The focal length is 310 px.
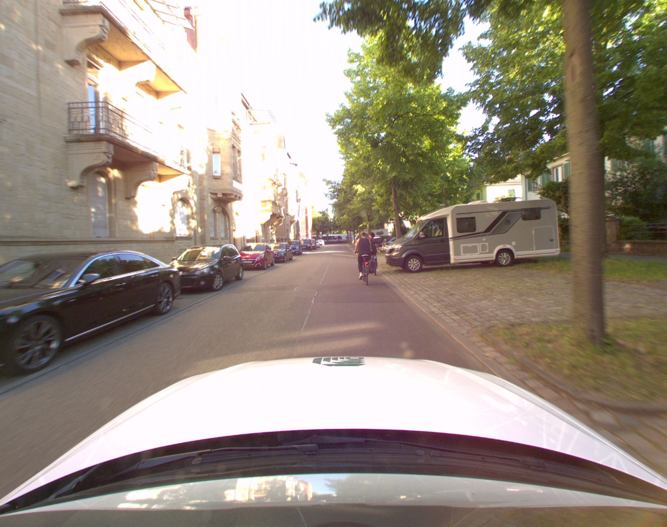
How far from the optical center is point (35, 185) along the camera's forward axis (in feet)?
25.3

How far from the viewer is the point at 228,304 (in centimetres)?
806

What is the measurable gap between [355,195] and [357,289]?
68.6 feet

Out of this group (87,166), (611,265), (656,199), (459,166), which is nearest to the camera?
(87,166)

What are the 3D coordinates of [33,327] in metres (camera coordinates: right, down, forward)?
(-3.79, 0.79, 4.07)

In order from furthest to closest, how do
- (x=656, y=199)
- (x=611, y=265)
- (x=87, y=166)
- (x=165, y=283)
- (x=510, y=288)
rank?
(x=656, y=199) → (x=611, y=265) → (x=87, y=166) → (x=510, y=288) → (x=165, y=283)

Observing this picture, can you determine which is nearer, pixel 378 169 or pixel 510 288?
pixel 510 288

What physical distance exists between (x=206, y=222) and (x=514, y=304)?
52.3 feet

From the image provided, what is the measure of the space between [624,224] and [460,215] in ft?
25.2

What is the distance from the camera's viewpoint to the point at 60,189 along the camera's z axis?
8386mm

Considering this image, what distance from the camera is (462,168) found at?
23.2 meters

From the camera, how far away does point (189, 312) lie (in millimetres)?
7523

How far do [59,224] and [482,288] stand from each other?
37.7 feet

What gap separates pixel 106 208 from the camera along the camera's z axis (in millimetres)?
10404

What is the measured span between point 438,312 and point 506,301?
170cm

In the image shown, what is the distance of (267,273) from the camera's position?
1578cm

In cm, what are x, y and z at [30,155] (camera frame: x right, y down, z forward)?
(-747, -263, 761)

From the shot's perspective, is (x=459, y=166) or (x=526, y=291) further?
(x=459, y=166)

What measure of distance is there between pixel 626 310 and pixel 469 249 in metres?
7.31

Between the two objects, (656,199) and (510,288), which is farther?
(656,199)

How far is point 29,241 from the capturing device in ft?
24.6

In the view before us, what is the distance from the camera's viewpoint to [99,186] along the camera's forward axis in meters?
10.1

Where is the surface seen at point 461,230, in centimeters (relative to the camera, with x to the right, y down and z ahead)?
(598, -154, 1460)
